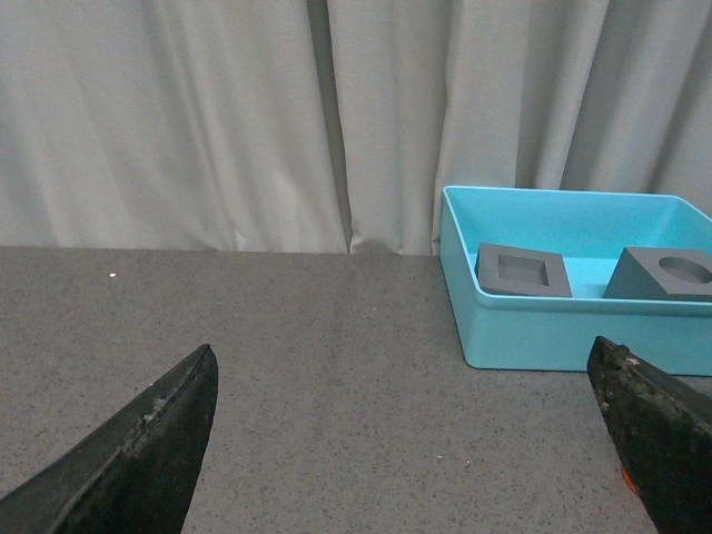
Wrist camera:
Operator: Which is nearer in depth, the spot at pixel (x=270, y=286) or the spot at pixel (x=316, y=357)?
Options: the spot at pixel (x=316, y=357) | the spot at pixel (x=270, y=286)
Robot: the spot at pixel (x=316, y=357)
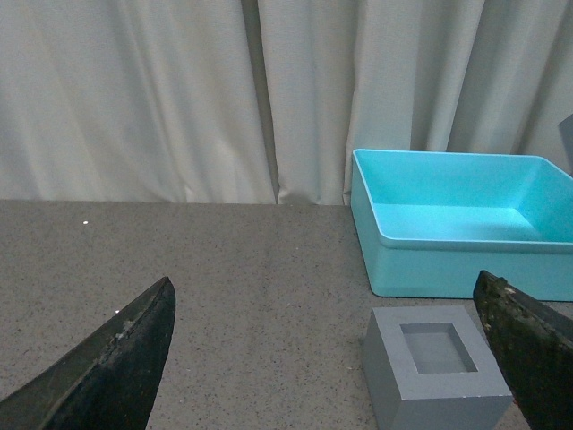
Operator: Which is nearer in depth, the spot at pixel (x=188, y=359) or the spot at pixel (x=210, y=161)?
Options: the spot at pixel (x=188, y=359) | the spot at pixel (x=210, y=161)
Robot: the spot at pixel (x=188, y=359)
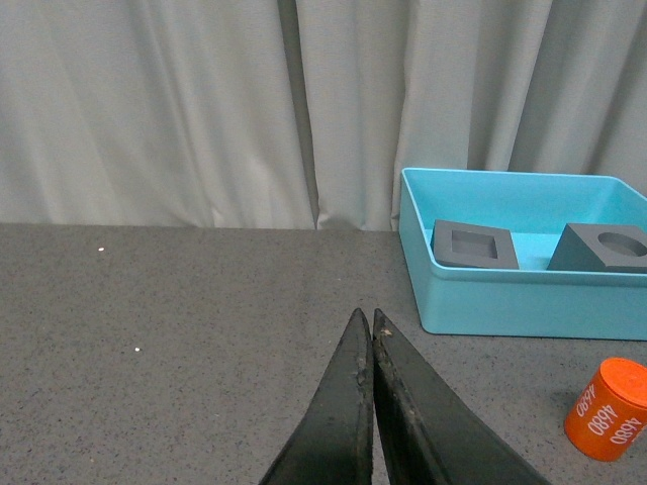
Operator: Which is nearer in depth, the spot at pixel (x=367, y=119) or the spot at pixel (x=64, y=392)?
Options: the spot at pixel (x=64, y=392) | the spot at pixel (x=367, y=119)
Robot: the spot at pixel (x=64, y=392)
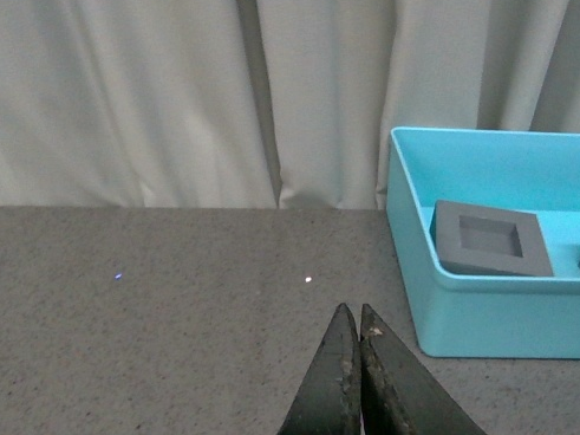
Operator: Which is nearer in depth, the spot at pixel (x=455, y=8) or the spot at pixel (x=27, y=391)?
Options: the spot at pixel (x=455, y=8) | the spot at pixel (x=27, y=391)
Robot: the spot at pixel (x=27, y=391)
